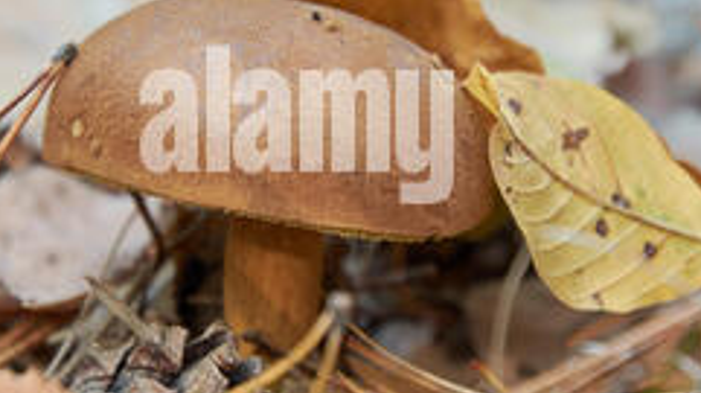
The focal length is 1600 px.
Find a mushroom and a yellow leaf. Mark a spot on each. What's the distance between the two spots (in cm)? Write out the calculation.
Mushroom: pixel (271, 138), depth ≈ 20.9 cm
Yellow leaf: pixel (597, 193), depth ≈ 22.8 cm
Gap across the image ≈ 4.7 cm
Depth gap = 22.8 - 20.9 = 1.9 cm
Total distance = √(gap across the image² + depth gap²) = √(4.7² + 1.9²) = 5.1 cm
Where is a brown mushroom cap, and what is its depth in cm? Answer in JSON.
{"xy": [271, 45], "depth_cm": 21.6}
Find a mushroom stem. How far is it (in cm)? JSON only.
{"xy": [271, 280], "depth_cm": 23.9}
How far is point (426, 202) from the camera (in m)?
0.22
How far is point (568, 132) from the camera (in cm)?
22.7
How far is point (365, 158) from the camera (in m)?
0.21
